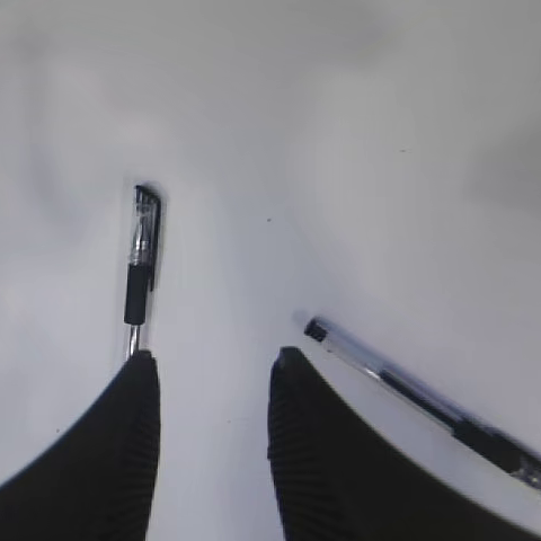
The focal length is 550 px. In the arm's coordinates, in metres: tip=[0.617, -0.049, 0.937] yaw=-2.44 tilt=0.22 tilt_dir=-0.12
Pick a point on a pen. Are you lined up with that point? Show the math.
Pen: pixel (147, 205)
Where the gripper would land: (251, 222)
Offset right in the image ≈ -0.049 m
Offset up in the image ≈ 0.007 m
Image right, in the arm's axes = (cos(yaw), sin(yaw)) = (cos(-2.44), sin(-2.44)) = (-0.764, -0.645)
Image up, in the arm's axes = (-sin(yaw), cos(yaw)) = (0.645, -0.764)
Move = offset right * image right + offset up * image up = -0.049 * (-0.764, -0.645) + 0.007 * (0.645, -0.764) = (0.042, 0.026) m
New position = tip + move = (0.617, -0.049) + (0.042, 0.026) = (0.659, -0.023) m
Distance to move = sqrt(0.042^2 + 0.026^2) = 0.049 m
Lined up (within 0.02 m)? 0.049 >= 0.02, so no
